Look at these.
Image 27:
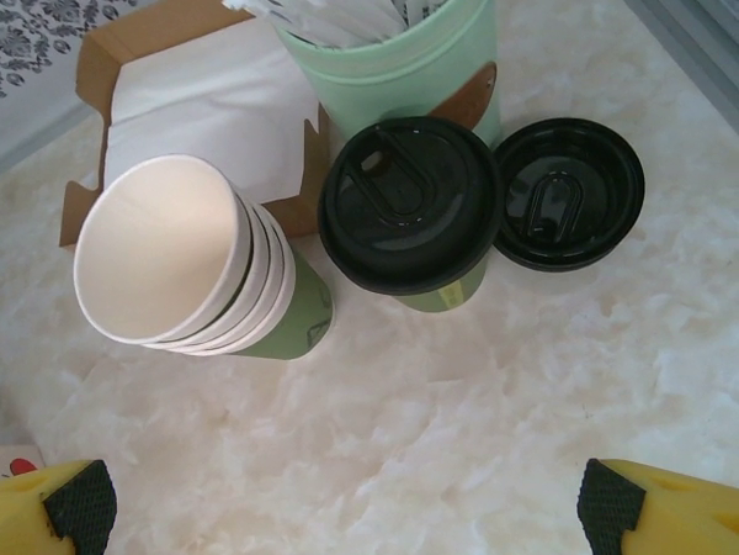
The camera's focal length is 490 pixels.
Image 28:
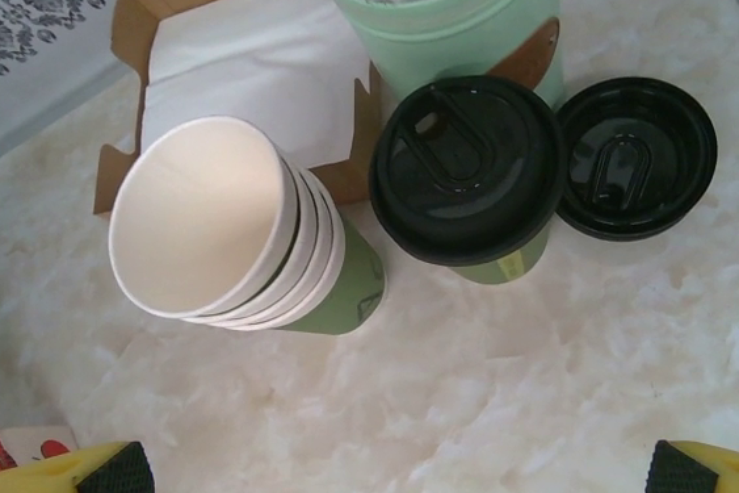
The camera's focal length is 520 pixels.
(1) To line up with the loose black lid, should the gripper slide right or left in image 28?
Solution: Right.
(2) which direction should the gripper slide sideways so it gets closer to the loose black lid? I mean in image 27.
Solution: Right.
